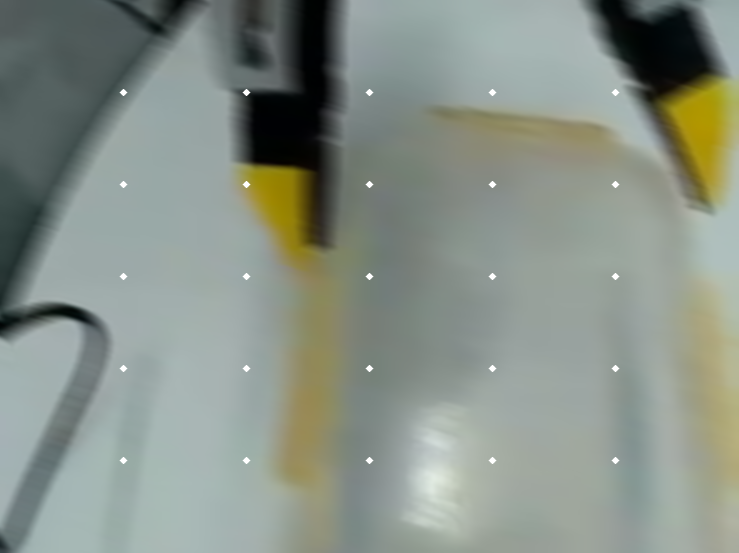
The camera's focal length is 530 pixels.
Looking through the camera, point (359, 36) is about 32 cm away.
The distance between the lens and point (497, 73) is 29 cm.
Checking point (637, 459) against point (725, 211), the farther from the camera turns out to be point (725, 211).
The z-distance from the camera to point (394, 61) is 30 cm.
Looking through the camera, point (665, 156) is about 25 cm away.
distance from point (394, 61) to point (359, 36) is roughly 4 cm
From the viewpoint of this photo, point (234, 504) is 18 cm away.
